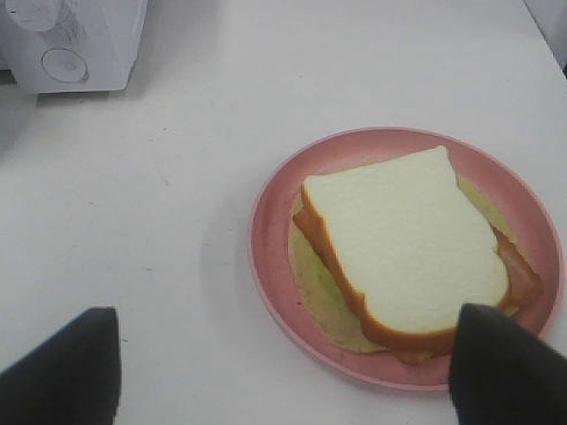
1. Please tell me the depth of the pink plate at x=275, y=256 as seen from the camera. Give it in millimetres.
409 mm.
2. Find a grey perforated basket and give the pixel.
There isn't a grey perforated basket in this view.
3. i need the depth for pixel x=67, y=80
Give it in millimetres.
502 mm.
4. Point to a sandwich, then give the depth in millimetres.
x=402, y=243, 365 mm
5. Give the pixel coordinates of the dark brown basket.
I can't see the dark brown basket here.
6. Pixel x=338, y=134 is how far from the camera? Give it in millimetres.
450 mm.
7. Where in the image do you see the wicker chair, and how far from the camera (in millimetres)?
I can't see the wicker chair here.
